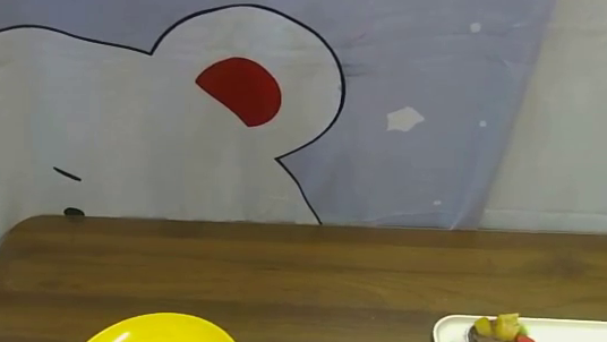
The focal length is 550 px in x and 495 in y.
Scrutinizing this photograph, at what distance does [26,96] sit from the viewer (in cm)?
70.2

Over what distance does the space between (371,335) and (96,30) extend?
1.647ft

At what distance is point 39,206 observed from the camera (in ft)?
2.64

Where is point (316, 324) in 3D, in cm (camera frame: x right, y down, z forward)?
(1.6, 20.5, 65.6)

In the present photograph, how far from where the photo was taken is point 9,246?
0.77 metres

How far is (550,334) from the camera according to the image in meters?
0.64

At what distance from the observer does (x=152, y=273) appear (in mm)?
724

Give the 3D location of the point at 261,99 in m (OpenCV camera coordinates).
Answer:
(-0.052, -0.094, 0.687)

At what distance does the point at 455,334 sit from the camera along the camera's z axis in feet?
2.02

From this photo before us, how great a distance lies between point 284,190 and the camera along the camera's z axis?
78.6cm

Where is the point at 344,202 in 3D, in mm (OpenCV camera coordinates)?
(59, 52, 809)

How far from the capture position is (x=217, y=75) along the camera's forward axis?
67.5 centimetres

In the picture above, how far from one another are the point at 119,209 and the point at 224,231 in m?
0.17

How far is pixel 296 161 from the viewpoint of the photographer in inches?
29.87
